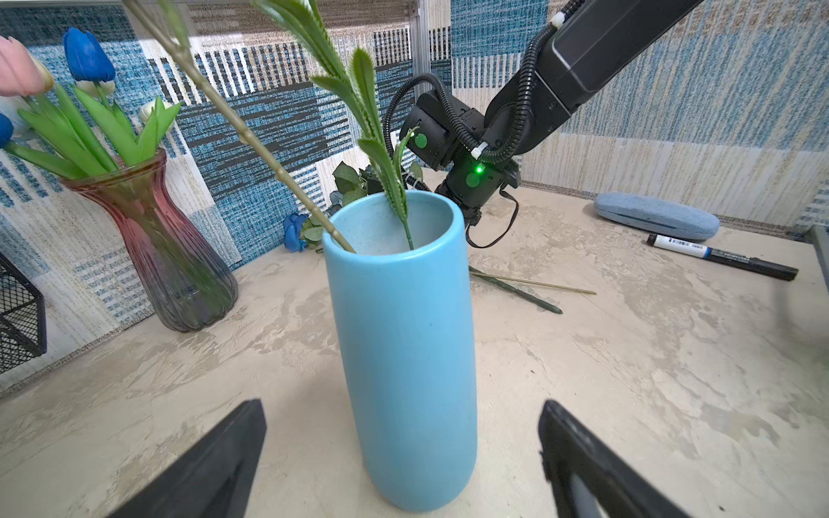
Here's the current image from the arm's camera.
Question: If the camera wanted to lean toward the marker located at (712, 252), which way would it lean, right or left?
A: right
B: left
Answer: A

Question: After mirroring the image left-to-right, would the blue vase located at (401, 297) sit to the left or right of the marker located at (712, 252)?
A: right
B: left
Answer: A

